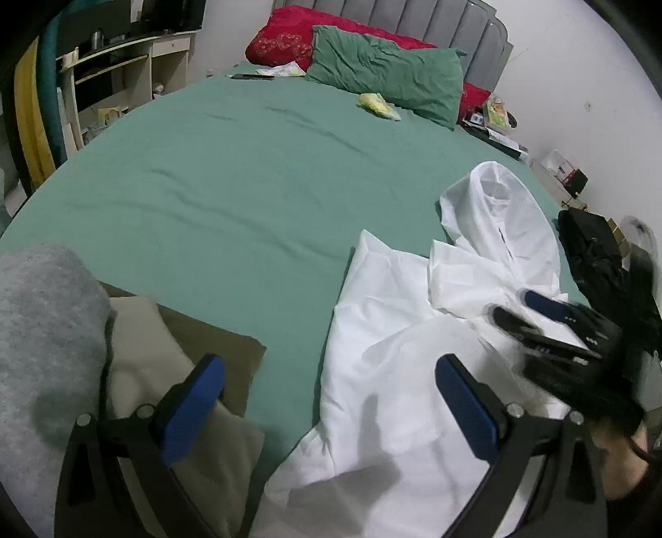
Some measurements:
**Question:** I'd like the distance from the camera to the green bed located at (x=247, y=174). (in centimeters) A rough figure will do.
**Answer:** 30 centimeters, roughly.

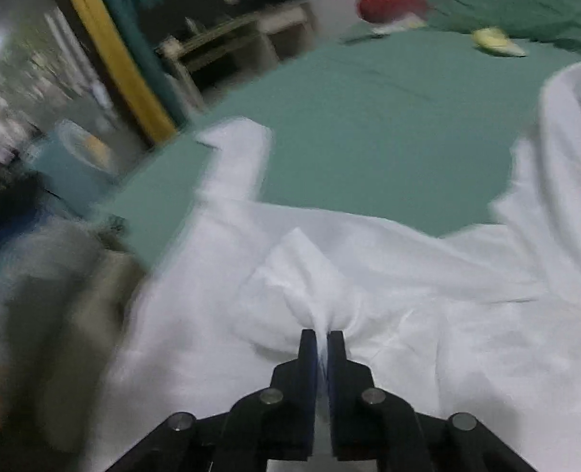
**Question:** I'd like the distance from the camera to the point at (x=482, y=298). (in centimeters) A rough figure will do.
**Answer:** 12 centimeters, roughly.

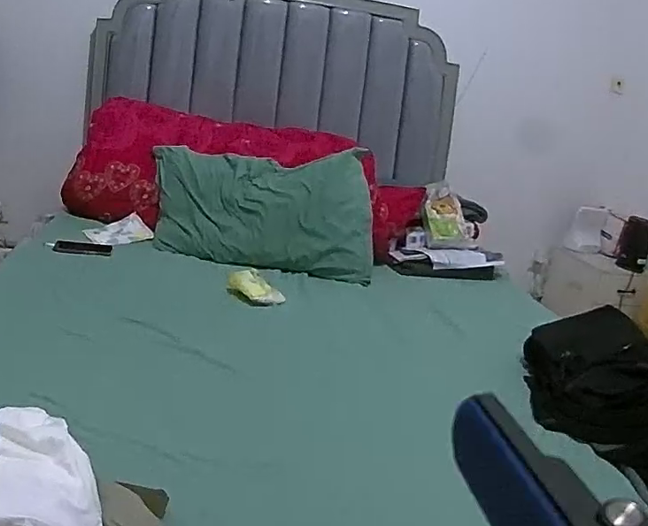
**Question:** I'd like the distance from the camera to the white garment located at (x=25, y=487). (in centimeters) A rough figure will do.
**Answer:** 30 centimeters, roughly.

